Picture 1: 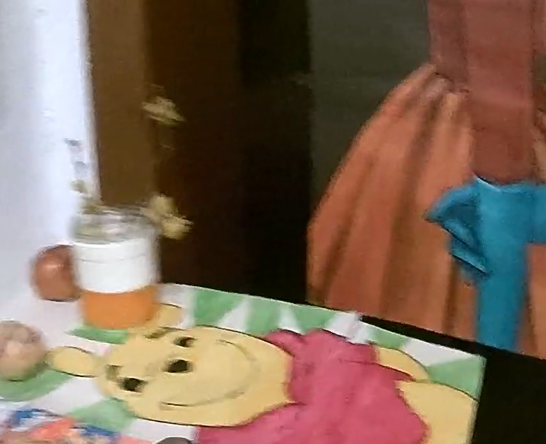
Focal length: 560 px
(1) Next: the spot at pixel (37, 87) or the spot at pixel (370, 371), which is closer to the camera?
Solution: The spot at pixel (370, 371).
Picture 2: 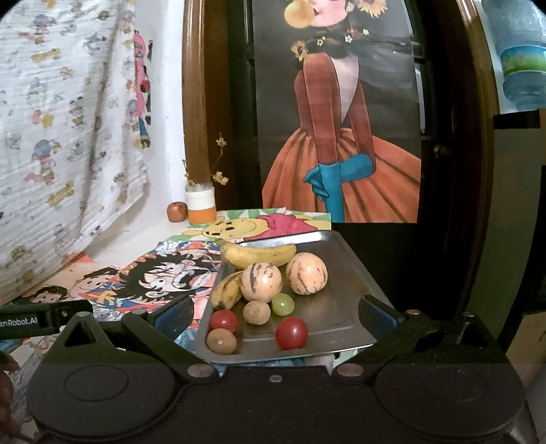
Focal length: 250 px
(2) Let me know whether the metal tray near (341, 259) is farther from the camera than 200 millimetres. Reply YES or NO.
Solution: YES.
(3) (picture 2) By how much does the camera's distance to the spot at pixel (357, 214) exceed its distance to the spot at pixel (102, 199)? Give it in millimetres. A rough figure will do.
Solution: Approximately 434 millimetres.
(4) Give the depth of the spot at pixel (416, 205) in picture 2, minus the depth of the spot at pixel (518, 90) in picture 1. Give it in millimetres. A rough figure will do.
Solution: 232 millimetres.
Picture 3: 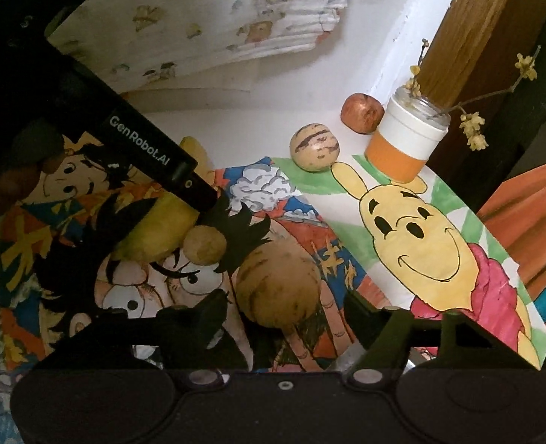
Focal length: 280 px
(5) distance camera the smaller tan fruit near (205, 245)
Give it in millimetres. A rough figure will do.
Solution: Approximately 177 millimetres.
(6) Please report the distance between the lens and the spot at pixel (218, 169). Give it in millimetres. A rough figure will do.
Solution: Approximately 261 millimetres.
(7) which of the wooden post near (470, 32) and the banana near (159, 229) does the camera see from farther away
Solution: The wooden post.
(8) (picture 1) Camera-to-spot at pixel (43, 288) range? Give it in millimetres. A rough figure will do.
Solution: Approximately 571 millimetres.
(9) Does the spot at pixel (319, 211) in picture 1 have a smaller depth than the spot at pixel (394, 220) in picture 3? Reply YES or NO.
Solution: NO.
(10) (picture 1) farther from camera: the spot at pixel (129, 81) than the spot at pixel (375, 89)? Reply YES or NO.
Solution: NO.
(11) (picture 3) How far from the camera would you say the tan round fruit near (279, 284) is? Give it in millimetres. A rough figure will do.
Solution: Approximately 147 millimetres.
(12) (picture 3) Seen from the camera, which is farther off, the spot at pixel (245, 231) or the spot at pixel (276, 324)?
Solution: The spot at pixel (245, 231).
